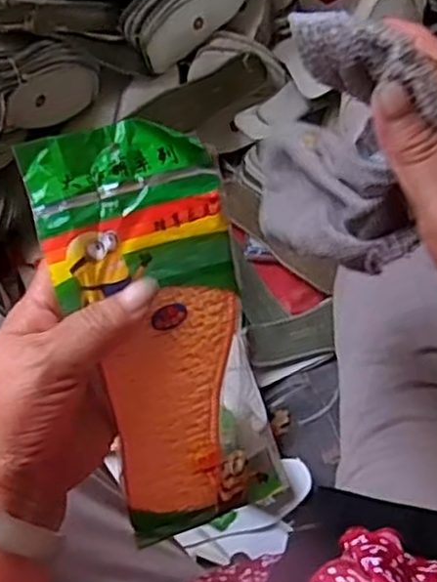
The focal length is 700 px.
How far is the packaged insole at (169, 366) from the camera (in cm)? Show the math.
Edge pixels: (101, 127), (209, 523)
True span ≈ 20.4 cm
Span in the image = √((209 − 101)² + (523 − 127)²) = 410 px
Distance from the camera = focal length × true span ÷ span in the image = 700 × 20.4 ÷ 410 = 34.8 cm
